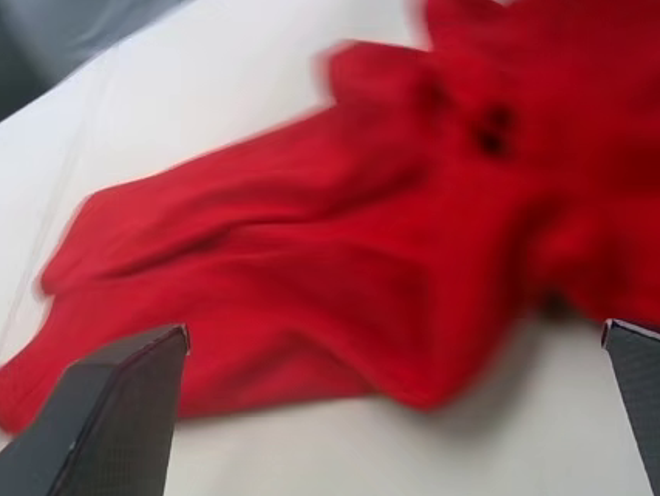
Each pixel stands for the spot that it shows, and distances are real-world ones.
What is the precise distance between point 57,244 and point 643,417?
1.263 ft

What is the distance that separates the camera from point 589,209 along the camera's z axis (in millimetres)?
179

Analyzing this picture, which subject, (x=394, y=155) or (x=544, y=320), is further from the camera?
(x=394, y=155)

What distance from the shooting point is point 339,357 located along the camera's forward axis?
0.636 ft

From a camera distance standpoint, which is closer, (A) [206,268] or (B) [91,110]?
(A) [206,268]

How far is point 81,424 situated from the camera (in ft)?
0.211

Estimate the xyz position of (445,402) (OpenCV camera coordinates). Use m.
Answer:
(0.032, 0.043, 0.167)

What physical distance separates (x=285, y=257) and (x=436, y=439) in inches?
3.75

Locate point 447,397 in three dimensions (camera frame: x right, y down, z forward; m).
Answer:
(0.032, 0.041, 0.165)

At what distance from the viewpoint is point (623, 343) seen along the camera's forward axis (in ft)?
0.316

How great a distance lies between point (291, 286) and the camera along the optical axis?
0.738ft

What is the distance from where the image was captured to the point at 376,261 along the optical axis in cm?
20.9

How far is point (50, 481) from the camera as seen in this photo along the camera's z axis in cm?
5.7

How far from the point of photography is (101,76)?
0.618 meters

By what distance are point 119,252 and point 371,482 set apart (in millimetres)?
209

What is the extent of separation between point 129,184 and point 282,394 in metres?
0.237

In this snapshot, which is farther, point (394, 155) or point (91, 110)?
point (91, 110)
